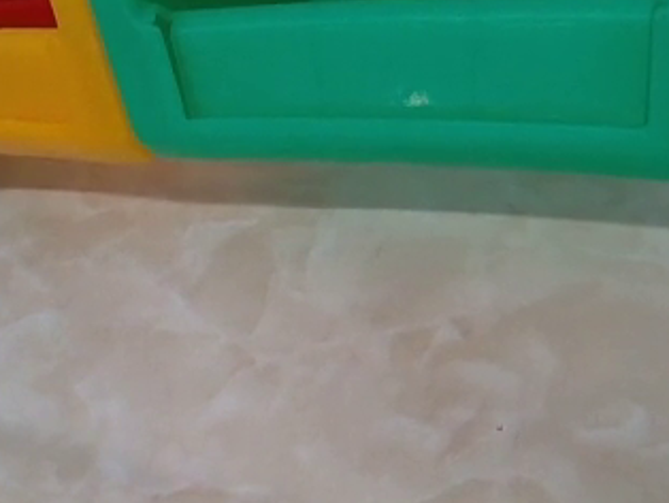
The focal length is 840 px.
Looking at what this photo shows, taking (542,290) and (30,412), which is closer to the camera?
(542,290)

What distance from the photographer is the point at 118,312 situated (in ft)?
0.705

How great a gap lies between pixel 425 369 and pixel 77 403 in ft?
0.303

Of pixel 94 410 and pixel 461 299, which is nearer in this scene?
pixel 461 299

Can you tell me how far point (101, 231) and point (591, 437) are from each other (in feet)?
0.460

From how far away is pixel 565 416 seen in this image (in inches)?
5.95

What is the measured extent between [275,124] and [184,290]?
0.059 meters

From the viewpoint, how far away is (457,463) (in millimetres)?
158

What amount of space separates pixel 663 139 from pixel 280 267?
0.095 meters

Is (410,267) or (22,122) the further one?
(22,122)

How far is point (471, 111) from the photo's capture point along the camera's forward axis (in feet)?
0.474

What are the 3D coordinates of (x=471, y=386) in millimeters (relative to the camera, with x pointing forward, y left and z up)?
(162, -27, -27)

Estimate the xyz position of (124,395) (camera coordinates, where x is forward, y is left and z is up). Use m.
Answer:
(0.203, 0.050, -0.035)

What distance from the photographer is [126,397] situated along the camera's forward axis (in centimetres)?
20.3

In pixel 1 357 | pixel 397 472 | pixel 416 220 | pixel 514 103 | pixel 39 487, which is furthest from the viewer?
pixel 1 357

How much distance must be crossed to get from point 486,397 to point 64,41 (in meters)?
0.111

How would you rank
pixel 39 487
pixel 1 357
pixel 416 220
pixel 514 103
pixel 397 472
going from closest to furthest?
pixel 514 103 < pixel 397 472 < pixel 416 220 < pixel 39 487 < pixel 1 357

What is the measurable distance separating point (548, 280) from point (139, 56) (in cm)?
9.1

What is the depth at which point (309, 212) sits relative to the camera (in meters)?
0.198

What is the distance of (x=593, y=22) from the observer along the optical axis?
12.9 centimetres

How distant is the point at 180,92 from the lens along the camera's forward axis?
17.2cm

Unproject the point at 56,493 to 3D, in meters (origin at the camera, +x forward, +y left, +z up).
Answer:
(0.202, 0.067, -0.058)

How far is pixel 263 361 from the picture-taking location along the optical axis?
188 millimetres
